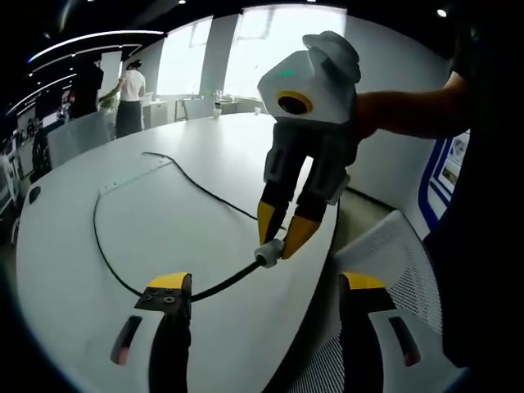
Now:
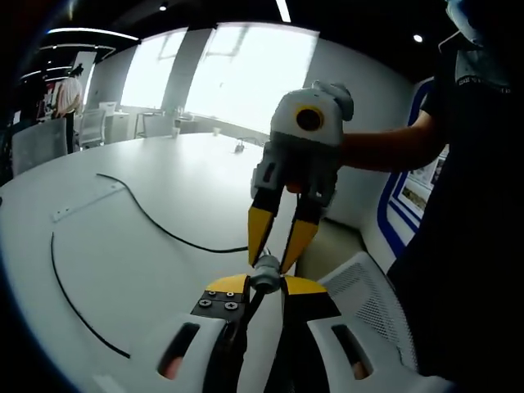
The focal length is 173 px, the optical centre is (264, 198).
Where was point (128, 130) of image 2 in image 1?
[167, 116]
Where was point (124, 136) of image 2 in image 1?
[164, 121]
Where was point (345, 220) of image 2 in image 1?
[387, 200]
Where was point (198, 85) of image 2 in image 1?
[233, 68]
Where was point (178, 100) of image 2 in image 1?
[215, 84]
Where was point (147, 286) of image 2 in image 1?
[192, 241]
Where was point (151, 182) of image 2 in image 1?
[197, 156]
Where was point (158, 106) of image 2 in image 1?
[196, 92]
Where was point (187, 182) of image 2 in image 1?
[232, 156]
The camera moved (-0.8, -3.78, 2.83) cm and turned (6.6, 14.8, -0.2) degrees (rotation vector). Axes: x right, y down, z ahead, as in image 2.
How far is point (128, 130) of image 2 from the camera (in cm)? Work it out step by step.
In image 1: (167, 116)
Lens distortion: too large to triangulate
Depth by eye ≈ 255.4 cm
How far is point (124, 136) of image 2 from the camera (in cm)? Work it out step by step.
In image 1: (164, 121)
Lens distortion: too large to triangulate
Depth by eye ≈ 250.2 cm
